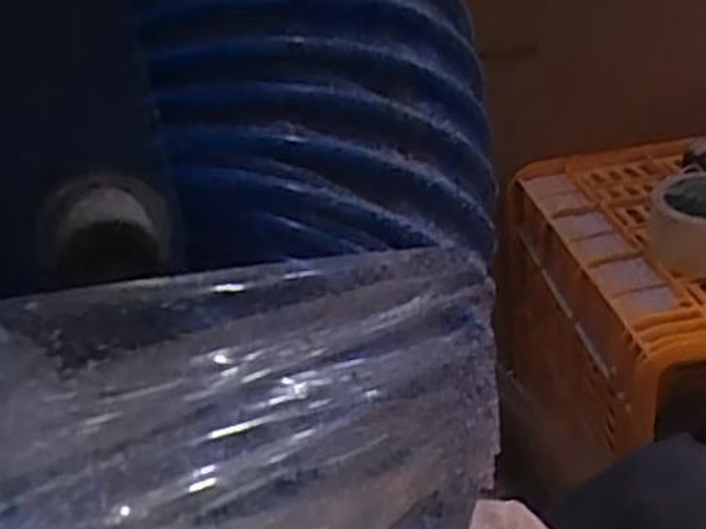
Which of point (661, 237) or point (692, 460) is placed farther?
point (661, 237)

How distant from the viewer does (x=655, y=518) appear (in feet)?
1.604

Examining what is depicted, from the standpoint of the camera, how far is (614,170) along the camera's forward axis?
99.6 centimetres

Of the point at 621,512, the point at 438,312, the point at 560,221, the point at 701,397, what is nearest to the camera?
the point at 438,312

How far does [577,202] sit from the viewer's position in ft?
3.022

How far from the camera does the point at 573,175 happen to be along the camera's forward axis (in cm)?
99.0

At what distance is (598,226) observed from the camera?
0.855 metres

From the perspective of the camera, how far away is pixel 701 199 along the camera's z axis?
76.3 centimetres

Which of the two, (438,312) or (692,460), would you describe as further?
(692,460)

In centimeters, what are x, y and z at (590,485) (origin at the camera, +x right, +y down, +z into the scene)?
(14.7, 13.7, 51.6)

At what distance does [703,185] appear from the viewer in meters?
0.760

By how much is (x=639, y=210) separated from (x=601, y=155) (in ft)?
0.403

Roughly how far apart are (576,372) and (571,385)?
0.047ft

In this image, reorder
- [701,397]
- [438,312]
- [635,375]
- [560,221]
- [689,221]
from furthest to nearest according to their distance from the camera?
[701,397], [560,221], [689,221], [635,375], [438,312]

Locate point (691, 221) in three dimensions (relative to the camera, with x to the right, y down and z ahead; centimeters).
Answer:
(30.0, -3.8, 73.7)

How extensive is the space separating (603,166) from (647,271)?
0.277m

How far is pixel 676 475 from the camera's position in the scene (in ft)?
1.657

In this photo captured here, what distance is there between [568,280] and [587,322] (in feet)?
0.166

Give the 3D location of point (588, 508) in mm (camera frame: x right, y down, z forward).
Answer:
(141, 146, 499)

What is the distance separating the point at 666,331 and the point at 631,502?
0.677 ft

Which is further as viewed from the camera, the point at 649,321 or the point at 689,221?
the point at 689,221

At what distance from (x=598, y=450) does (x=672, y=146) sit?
363mm

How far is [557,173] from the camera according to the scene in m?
0.984
